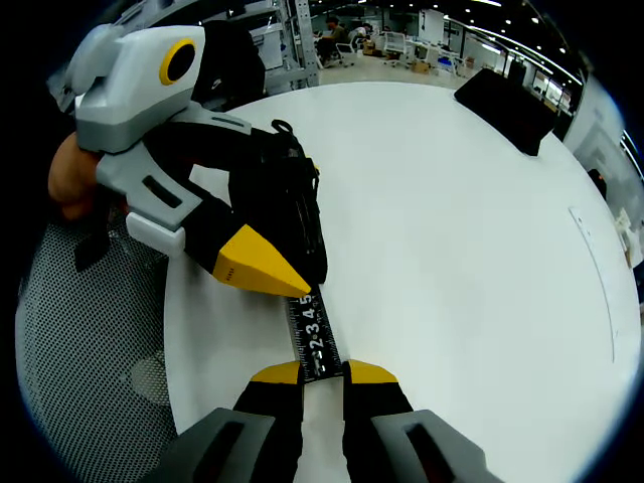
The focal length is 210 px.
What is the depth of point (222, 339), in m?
0.141
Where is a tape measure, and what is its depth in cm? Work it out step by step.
Position in the image: (314, 341)
Opposite edges: (294, 339), (330, 329)
Apparent span = √((330 - 294)² + (339 - 329)²) = 37 px
Real span ≈ 2.1 cm
Distance = focal length × real span / apparent span = 210 × 2.1 / 37 = 11.9 cm
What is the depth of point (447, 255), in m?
0.154
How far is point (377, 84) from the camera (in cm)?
33.9
